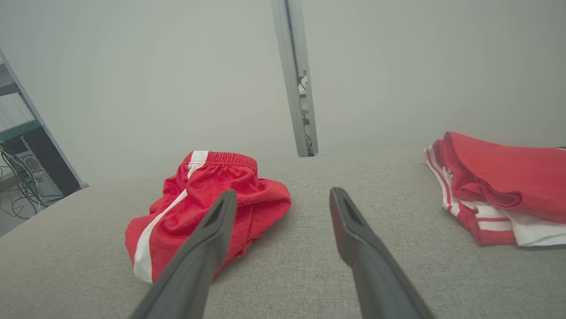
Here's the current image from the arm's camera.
Prompt: closer to camera: the spot at pixel (246, 22) or the spot at pixel (30, 268)?
Response: the spot at pixel (30, 268)

Prompt: In this photo, does the spot at pixel (416, 7) lie less than 1 meter from the point the shot was taken from? Write 1 for yes and 0 for no.
Response: 1

Prompt: How far does the camera sit from the spot at pixel (357, 187) in m?
Response: 0.323 meters

Prompt: What depth does the camera see the spot at pixel (90, 122) at in m?
Response: 0.828 meters

Prompt: How far does the spot at pixel (525, 214) lie from the point of view of this shot in m?
Response: 0.197 meters

Prompt: what depth is the spot at pixel (425, 170) at
Report lengths in m.
Response: 0.341 meters

